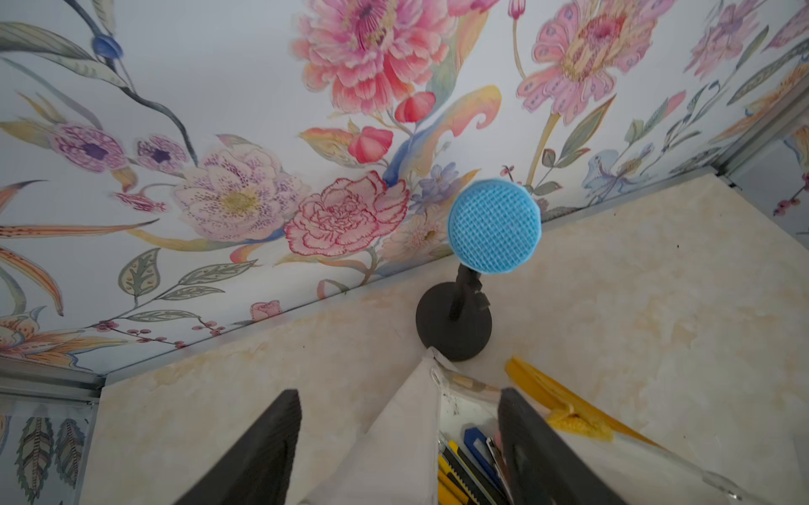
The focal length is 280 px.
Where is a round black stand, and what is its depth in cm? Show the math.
Location: (459, 339)
Endpoints: (420, 300), (488, 338)
Apparent size = √((488 − 420)² + (338 − 300)²) = 78 px
Physical size ≈ 11.0 cm
Depth = focal length × physical size ÷ apparent size = 280 × 11.0 ÷ 78 = 39.5 cm
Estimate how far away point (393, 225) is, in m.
0.378
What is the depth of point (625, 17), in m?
0.258
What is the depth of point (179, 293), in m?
0.345
